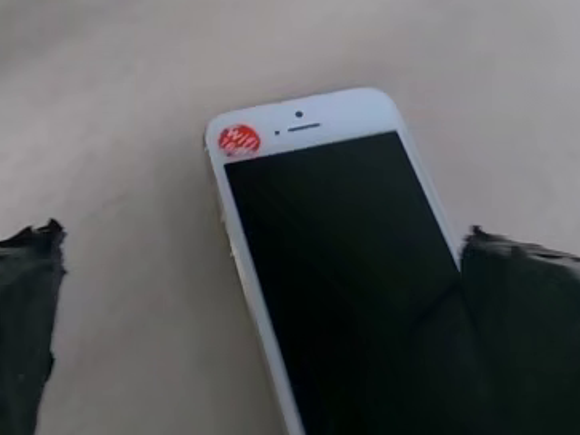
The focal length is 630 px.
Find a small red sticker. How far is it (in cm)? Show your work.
Position in the image: (238, 139)
Edges: (218, 144), (258, 136)
Apparent size = sqrt((258 - 218)^2 + (144 - 136)^2) = 41 px
Actual size ≈ 1.1 cm
Depth = focal length * actual size / apparent size = 630 * 1.1 / 41 = 16.9 cm
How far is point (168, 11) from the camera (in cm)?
20.1
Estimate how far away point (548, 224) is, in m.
0.162
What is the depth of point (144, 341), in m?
0.147
